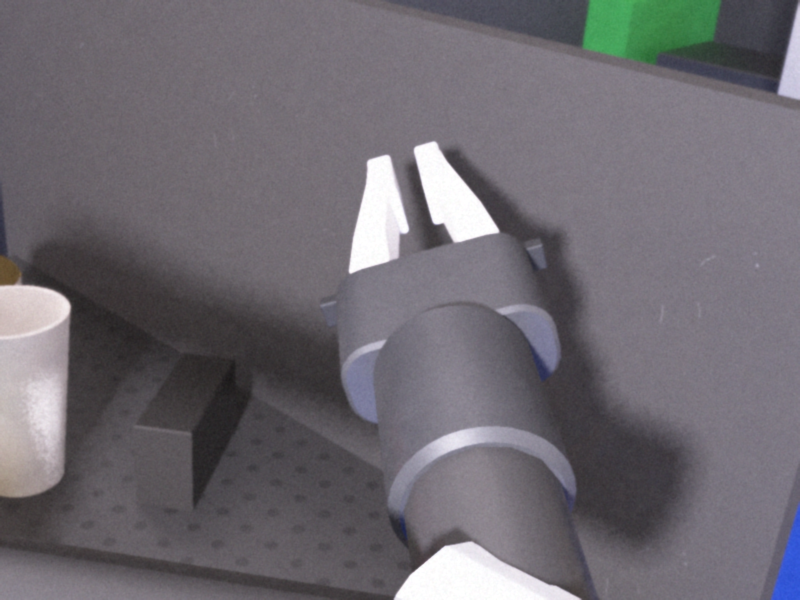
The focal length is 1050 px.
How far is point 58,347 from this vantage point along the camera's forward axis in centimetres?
60.3

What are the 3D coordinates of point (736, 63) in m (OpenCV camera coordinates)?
(0.774, -0.544, 2.419)

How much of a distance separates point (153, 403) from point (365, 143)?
201mm

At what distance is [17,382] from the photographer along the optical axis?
1.942ft

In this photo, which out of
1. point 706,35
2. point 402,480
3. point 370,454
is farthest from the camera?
point 706,35

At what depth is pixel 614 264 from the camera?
0.52 meters

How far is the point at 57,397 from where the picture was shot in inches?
24.34

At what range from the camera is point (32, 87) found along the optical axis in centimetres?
84.2

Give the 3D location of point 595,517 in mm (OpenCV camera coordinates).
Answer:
(107, 119, 575)

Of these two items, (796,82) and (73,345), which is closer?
(73,345)

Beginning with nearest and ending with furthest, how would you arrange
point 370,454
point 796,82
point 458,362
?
point 458,362 → point 370,454 → point 796,82

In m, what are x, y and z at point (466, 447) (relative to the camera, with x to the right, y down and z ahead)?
(0.018, 0.039, 0.281)

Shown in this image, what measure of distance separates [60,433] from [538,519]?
44.5cm

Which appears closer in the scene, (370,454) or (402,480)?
(402,480)

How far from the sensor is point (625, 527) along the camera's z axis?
1.846 ft

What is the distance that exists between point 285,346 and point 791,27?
247.4 centimetres

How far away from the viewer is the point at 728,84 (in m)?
0.47

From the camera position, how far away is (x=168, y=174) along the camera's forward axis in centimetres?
75.1

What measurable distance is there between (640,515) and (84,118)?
0.51m

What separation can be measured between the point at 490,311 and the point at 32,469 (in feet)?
1.29

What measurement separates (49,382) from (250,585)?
0.43 metres

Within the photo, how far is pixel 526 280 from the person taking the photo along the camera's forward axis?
1.173 ft
